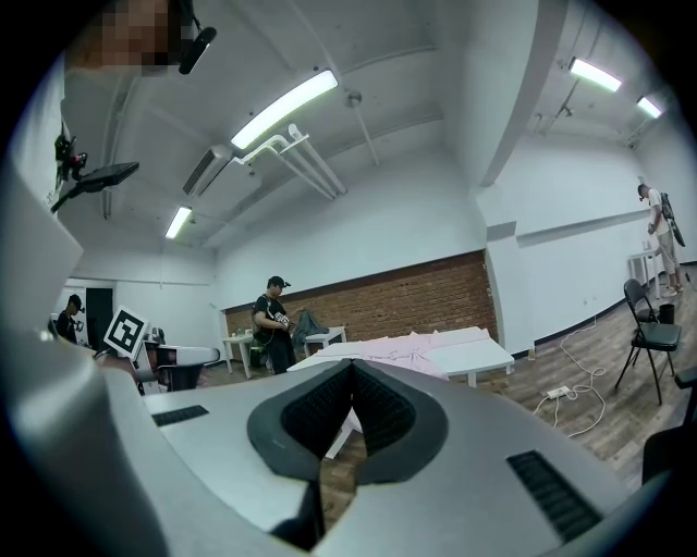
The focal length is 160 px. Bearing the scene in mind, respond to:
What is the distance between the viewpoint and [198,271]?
3236 millimetres

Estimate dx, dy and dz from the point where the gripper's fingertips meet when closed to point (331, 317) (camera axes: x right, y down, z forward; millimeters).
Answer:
(-310, 521, 2399)

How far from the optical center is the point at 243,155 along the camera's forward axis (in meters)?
1.44

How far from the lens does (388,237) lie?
6.944ft

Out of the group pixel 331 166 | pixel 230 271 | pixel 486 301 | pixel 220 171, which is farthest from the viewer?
pixel 230 271

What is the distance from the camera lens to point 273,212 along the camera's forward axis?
2908mm

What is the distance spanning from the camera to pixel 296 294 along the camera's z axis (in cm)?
277.6

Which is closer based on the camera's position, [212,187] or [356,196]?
[212,187]

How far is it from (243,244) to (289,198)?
1550 mm

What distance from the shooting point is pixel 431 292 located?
6.571ft

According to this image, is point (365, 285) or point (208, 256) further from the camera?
point (208, 256)

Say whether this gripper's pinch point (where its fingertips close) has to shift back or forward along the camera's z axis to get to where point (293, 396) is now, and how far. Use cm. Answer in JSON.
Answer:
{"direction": "back", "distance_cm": 4.7}

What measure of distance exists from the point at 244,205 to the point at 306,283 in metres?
1.94

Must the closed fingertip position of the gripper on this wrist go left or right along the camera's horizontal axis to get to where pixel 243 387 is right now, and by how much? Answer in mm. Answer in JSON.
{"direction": "left", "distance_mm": 44}

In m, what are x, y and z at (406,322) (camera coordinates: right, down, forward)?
(0.732, 0.566, 2.098)

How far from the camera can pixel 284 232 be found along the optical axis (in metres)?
2.77

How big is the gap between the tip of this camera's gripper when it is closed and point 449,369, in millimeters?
734

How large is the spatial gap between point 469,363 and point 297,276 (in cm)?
251.1

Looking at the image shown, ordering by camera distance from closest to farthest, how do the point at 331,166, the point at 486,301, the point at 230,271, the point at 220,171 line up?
the point at 220,171 → the point at 486,301 → the point at 331,166 → the point at 230,271

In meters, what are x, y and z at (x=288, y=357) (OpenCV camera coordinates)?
(-0.755, 0.913, 1.765)

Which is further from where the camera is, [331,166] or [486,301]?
[331,166]

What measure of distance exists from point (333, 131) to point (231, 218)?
2522 mm

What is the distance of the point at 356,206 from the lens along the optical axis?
7.523ft

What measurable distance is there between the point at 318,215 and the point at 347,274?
1.10 m

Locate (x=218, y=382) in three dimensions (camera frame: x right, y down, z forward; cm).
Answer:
(-245.0, 187.6, 222.2)

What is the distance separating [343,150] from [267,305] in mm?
2226

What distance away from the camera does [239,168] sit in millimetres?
1438
